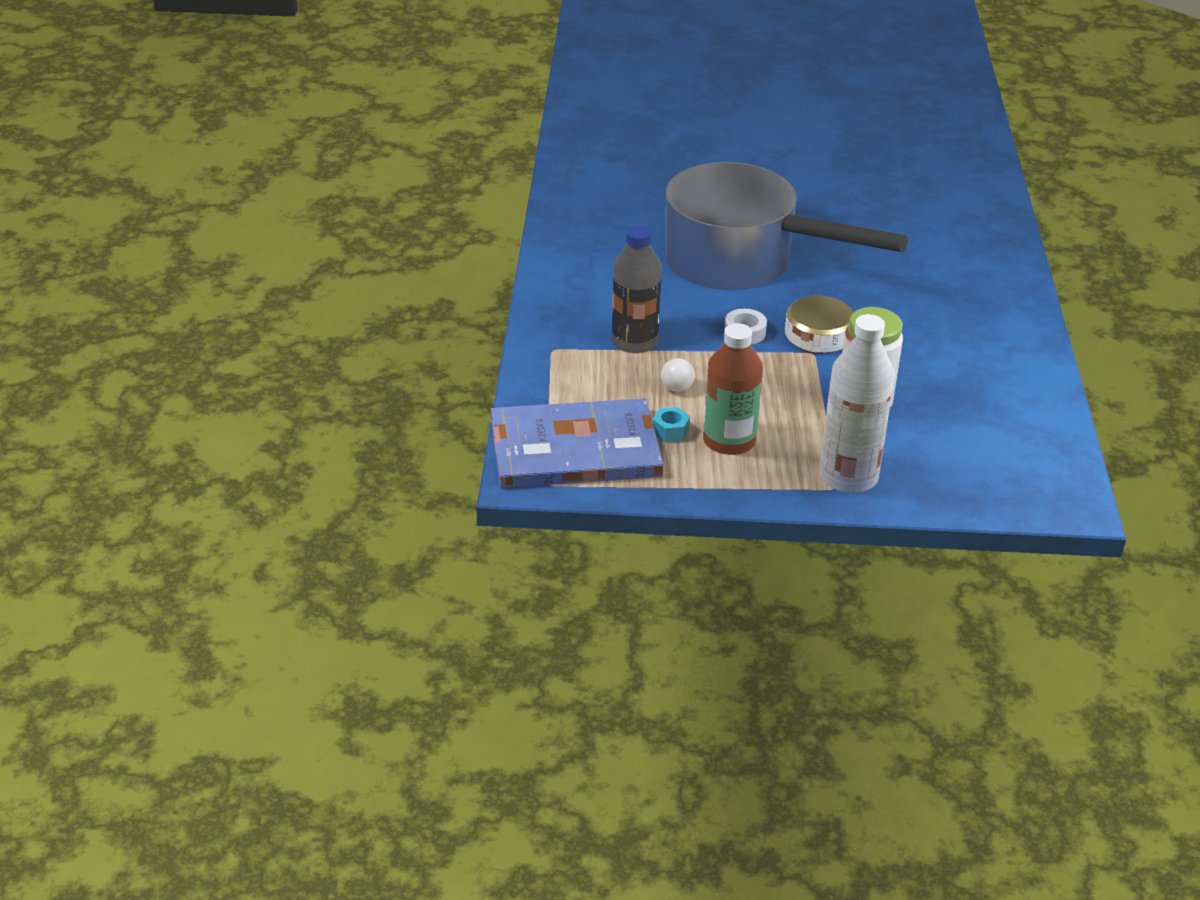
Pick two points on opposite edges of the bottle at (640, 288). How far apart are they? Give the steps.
Real size ≈ 5.7 cm
Edge pixels: (613, 288), (660, 289)
Apparent size = √((660 - 613)² + (289 - 288)²) = 47 px
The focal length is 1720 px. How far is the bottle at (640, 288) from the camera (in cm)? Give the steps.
Distance = focal length · real size / apparent size = 1720 · 5.7 / 47 = 208.6 cm
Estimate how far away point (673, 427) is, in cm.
196.4
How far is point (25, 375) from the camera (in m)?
3.276
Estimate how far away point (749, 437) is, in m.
1.952
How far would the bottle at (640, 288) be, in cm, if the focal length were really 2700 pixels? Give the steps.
Distance = focal length · real size / apparent size = 2700 · 5.7 / 47 = 327.4 cm
